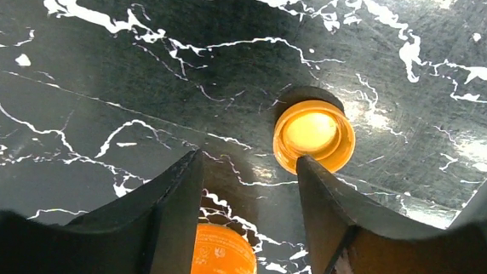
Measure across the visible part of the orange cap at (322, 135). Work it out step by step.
Real size ≈ 4.0 cm
Edges: (273, 139), (353, 134)
Size in the image = sqrt((353 - 273)^2 + (139 - 134)^2) = 80 px
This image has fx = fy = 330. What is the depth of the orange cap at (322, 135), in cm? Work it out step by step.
Depth = focal length * real size / size in the image = 330 * 4.0 / 80 = 16.5 cm
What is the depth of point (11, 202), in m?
0.207
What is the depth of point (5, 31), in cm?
15.8
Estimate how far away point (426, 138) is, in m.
0.177
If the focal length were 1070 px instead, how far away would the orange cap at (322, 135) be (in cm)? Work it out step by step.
Depth = focal length * real size / size in the image = 1070 * 4.0 / 80 = 53.5 cm
